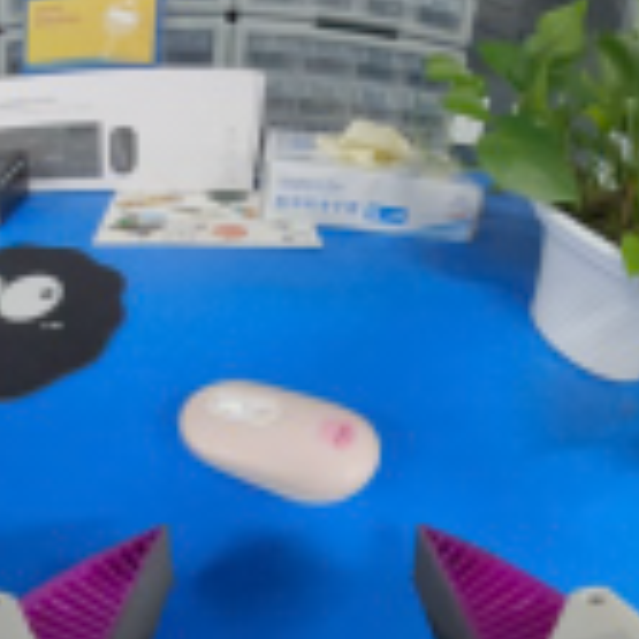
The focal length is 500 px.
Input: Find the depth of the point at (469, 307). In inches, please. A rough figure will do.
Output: It's 16 in away.
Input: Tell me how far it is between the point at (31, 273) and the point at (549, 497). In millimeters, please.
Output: It comes to 412 mm.
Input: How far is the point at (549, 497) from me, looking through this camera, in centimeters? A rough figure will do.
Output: 26 cm from the camera.
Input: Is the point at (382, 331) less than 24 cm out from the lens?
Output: No
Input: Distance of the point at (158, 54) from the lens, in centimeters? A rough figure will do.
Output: It's 45 cm away.
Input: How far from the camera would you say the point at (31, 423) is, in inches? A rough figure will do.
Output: Its depth is about 10 in.
